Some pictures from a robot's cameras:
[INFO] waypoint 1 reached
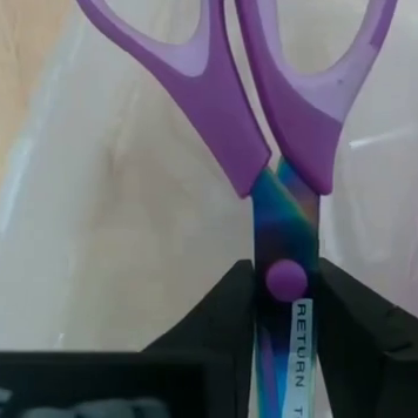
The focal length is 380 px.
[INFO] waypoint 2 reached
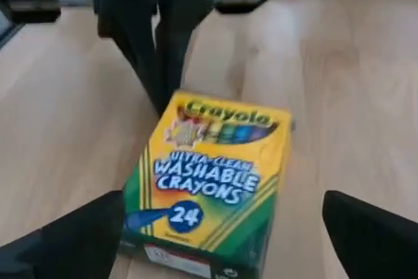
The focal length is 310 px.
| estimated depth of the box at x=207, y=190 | 14.5 cm. |
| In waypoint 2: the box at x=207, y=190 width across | 7.2 cm. |
